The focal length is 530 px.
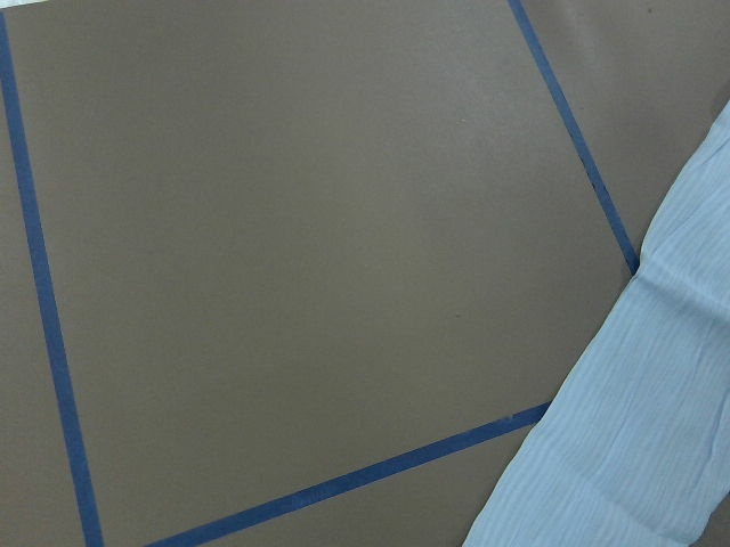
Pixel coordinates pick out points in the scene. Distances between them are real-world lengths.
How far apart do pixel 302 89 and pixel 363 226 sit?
4.63 inches

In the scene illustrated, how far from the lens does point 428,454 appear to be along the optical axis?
34.3 cm

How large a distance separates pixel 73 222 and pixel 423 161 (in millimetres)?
248

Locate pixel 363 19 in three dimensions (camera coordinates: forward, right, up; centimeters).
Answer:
(42.4, -0.2, 20.6)

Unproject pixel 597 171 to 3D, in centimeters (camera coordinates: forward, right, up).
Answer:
(41.2, 18.0, 8.2)

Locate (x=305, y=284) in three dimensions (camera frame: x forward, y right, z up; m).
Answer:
(0.363, -0.041, -0.005)

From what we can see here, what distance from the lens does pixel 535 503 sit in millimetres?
341

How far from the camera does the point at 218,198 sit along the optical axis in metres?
0.371

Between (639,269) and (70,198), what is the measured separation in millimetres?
406

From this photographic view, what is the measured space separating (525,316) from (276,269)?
177 mm

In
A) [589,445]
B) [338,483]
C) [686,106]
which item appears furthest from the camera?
[686,106]

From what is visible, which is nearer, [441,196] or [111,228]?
[111,228]

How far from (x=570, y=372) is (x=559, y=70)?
24.5cm

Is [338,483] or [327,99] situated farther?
[327,99]

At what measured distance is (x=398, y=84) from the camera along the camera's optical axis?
41.2cm

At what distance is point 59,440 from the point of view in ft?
1.051

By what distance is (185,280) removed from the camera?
35.4cm

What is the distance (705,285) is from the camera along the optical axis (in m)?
0.394

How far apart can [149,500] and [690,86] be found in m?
0.516

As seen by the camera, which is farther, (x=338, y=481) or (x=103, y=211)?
(x=103, y=211)

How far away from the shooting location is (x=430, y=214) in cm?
38.7

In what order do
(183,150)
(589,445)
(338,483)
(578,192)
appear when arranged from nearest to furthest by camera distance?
(338,483) < (589,445) < (183,150) < (578,192)

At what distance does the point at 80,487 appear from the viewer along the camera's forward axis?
0.315m
